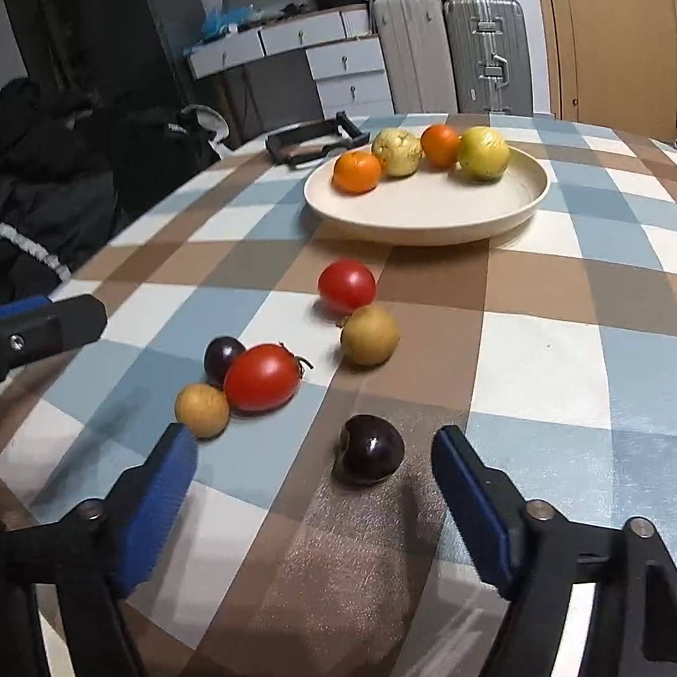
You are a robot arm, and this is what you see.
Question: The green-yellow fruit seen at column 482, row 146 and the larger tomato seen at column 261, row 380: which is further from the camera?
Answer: green-yellow fruit

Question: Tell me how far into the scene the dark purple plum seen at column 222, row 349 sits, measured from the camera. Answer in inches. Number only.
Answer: 7.4

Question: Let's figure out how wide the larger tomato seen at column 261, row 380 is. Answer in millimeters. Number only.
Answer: 31

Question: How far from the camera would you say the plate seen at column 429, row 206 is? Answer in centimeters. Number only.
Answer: 28.6

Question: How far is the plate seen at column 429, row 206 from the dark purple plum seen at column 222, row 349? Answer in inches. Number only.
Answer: 7.9

